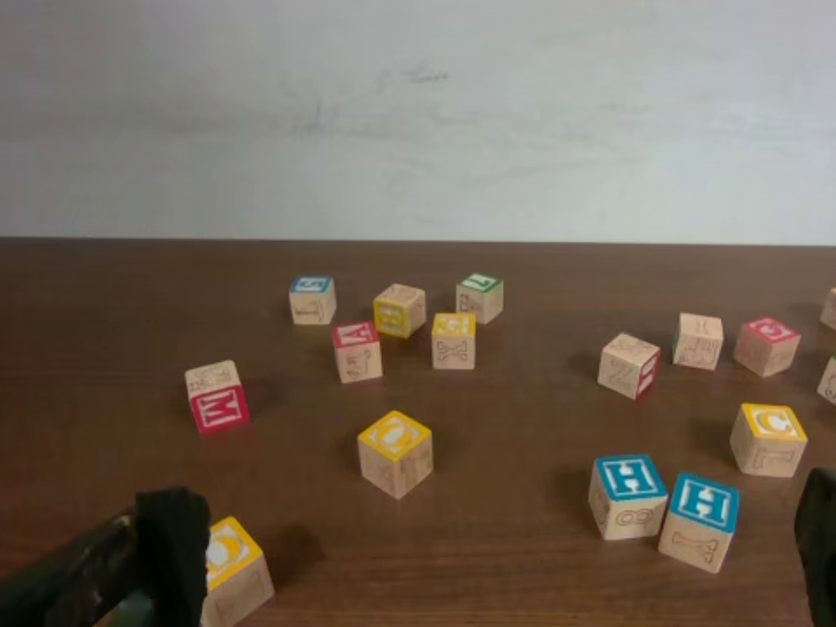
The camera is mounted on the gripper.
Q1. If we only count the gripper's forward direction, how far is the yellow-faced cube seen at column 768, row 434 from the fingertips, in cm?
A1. 19.0 cm

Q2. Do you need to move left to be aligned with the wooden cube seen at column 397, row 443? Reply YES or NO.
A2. YES

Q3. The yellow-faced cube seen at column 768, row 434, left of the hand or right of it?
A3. right

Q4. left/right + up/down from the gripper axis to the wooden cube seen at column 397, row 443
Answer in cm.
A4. left 4.7 cm / down 12.7 cm

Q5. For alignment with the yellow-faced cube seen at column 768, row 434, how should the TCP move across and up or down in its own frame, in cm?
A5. right 16.4 cm / down 13.2 cm

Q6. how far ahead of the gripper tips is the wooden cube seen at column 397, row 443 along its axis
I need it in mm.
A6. 176 mm

